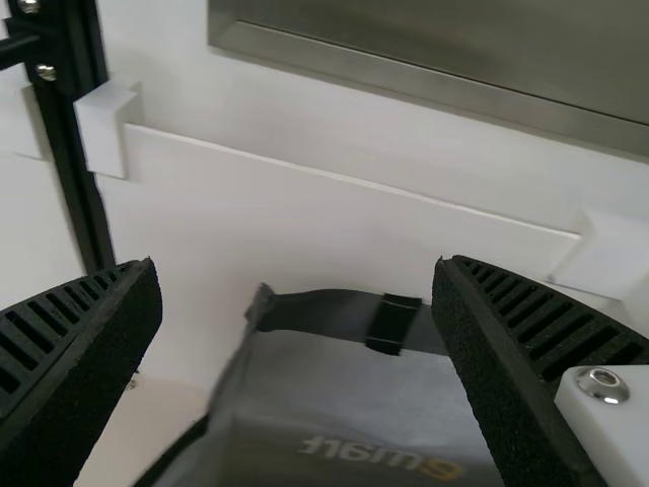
[request] Depth to the surface at (547, 54), please.
[reply] 37.5 cm
[request] Kindly provide the distance between the surface at (454, 240) and the surface at (590, 37).
[reply] 23.2 cm
[request] Say how far the surface at (434, 38) is from the surface at (444, 163).
[reply] 14.5 cm
[request] Which is further off, the surface at (634, 273) or the surface at (434, 38)?
[reply] the surface at (434, 38)
